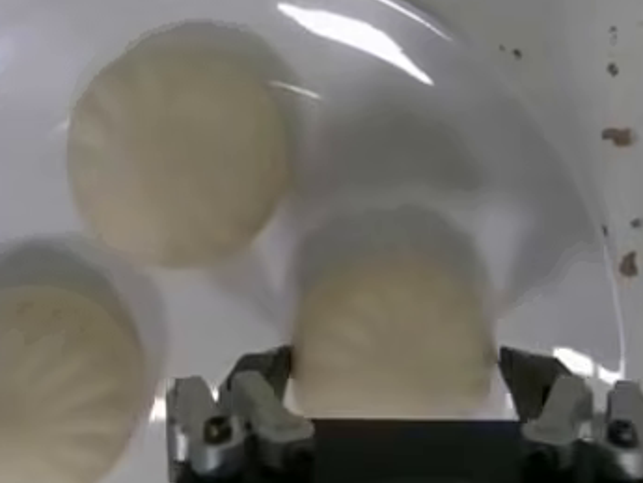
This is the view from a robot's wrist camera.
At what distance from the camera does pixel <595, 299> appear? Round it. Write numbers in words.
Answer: Twenty-four centimetres
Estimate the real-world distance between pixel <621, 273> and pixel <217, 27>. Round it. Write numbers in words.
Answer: Twenty centimetres
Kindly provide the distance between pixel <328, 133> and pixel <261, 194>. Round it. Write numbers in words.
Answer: Four centimetres
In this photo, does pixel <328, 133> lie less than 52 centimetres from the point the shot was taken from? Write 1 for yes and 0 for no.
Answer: 1
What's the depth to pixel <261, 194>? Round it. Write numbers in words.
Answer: Twenty-three centimetres
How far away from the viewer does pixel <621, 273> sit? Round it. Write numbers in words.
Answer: Twenty-six centimetres
